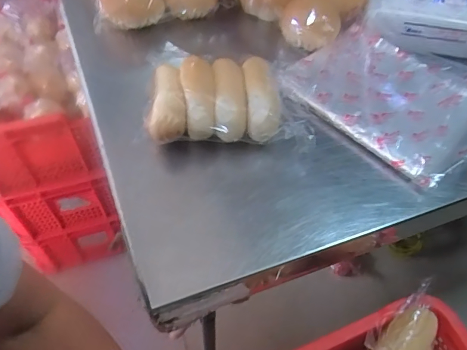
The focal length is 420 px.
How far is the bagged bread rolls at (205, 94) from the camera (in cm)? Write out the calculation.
Edges: (149, 107), (282, 106)
True span ≈ 16.0 cm
Span in the image = √((282 - 149)² + (107 - 106)²) = 133 px
Depth = focal length · true span / span in the image = 420 · 16.0 / 133 = 50.5 cm
